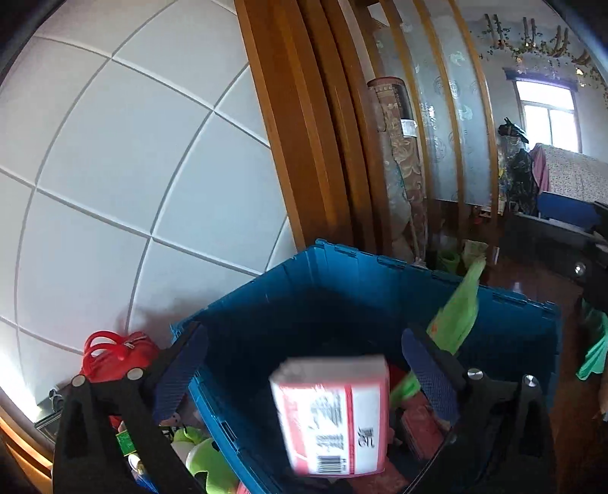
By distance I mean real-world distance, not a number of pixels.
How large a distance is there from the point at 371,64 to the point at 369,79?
13.8cm

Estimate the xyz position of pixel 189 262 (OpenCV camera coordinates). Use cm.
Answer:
(-33.6, 1.6, 64.0)

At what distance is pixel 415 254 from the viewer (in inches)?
45.55

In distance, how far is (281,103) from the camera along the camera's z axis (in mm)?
594

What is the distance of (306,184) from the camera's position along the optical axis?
72.3 centimetres

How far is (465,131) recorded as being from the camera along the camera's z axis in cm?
89.9

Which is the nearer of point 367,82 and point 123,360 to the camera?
point 123,360

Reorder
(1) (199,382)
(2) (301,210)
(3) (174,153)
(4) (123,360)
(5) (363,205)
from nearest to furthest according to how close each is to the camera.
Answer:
(1) (199,382) < (4) (123,360) < (3) (174,153) < (2) (301,210) < (5) (363,205)

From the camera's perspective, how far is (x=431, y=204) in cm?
125.6

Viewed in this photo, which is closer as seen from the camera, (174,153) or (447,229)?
(174,153)

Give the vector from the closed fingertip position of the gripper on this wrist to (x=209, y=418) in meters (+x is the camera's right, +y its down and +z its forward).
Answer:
(-0.113, 0.161, 0.087)

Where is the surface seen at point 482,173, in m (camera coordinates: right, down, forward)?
(0.990, -0.462, 0.938)

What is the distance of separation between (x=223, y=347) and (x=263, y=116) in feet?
2.132

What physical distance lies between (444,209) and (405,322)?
1184 millimetres

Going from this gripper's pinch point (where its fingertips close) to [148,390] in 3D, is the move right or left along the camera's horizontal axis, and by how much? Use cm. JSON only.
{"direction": "left", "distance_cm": 5.4}

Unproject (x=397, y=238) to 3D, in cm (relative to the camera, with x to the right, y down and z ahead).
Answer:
(47.7, -9.2, 110.6)

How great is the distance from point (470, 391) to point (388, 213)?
1045mm

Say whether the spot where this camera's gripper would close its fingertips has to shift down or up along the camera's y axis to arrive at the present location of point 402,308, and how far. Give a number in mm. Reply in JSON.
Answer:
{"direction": "down", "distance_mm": 67}

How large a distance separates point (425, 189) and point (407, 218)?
1.077 ft

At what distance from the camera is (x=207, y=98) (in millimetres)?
544

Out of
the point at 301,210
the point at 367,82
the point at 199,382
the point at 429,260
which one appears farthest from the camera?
the point at 429,260

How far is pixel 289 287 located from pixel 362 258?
0.610 ft

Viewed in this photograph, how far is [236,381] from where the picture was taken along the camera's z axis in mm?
489

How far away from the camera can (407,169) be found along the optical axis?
1013mm

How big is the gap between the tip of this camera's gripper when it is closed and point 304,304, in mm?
462

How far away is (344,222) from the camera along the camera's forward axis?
2.703ft

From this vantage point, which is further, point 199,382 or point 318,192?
point 318,192
